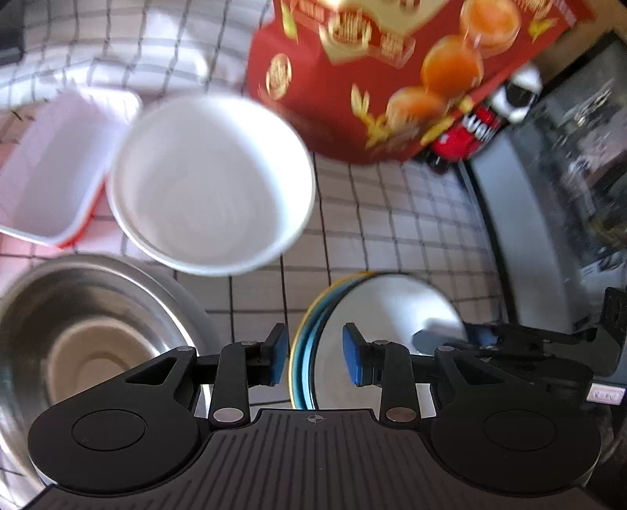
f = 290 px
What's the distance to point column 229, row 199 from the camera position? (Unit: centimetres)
27.0
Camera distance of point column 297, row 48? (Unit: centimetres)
21.6
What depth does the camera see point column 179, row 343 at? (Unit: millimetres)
168
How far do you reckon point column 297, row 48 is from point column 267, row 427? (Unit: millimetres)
278
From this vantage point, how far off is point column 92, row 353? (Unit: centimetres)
17.0
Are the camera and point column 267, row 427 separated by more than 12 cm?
No
